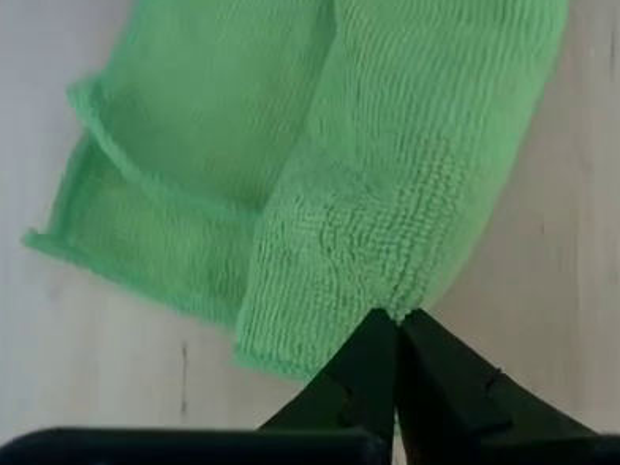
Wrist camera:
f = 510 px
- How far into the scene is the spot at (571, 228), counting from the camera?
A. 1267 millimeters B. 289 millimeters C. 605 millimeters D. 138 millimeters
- D
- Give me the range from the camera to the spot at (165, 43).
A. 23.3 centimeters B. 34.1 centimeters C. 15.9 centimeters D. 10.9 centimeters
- C
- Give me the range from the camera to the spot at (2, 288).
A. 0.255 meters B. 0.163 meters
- B
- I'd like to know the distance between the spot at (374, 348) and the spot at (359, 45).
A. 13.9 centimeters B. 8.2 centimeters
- B
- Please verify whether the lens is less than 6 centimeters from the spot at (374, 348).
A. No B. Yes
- A
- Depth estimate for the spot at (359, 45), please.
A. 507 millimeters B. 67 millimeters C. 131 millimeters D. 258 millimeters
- C
